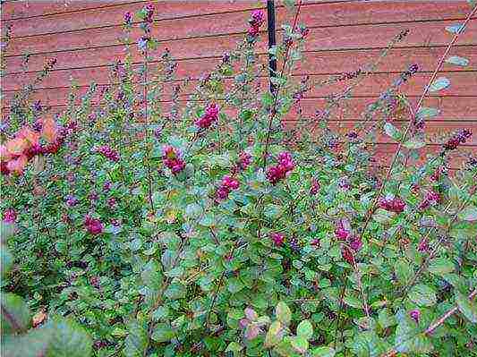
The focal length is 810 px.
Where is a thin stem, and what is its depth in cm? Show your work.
Location: (147, 132)
Edges: (145, 50), (152, 213)
Apparent size = √((152 − 145)² + (213 − 50)²) = 163 px
Actual size ≈ 33.3 cm
Distance = focal length × actual size ÷ apparent size = 810 × 33.3 ÷ 163 = 165.5 cm
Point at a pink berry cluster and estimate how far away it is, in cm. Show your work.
Location: (349, 241)
Edges: (340, 222), (353, 261)
Apparent size = √((353 − 340)² + (261 − 222)²) = 41 px
Actual size ≈ 6.1 cm
Distance = focal length × actual size ÷ apparent size = 810 × 6.1 ÷ 41 = 120.5 cm
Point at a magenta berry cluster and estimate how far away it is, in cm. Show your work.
Location: (280, 168)
Edges: (270, 182), (290, 153)
Apparent size = √((290 − 270)² + (182 − 153)²) = 35 px
Actual size ≈ 4.6 cm
Distance = focal length × actual size ÷ apparent size = 810 × 4.6 ÷ 35 = 106.5 cm
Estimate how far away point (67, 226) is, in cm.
170.5
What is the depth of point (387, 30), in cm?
240.1
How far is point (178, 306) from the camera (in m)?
1.230
